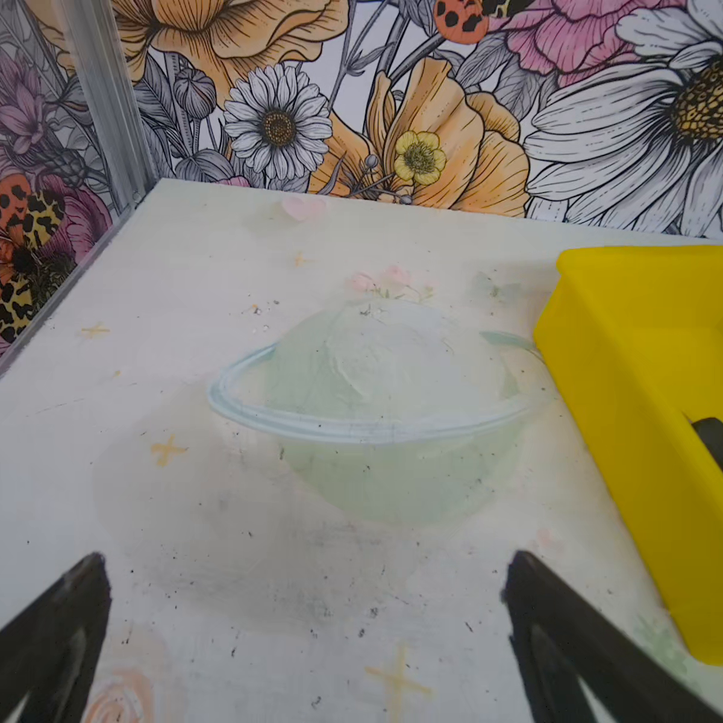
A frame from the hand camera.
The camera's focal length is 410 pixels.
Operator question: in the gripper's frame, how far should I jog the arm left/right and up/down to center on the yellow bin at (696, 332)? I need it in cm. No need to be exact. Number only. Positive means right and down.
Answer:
[33, 5]
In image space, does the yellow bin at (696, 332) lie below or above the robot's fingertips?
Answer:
above
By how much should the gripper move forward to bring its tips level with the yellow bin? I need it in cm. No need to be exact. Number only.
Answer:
25
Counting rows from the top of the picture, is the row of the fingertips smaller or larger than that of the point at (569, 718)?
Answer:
smaller
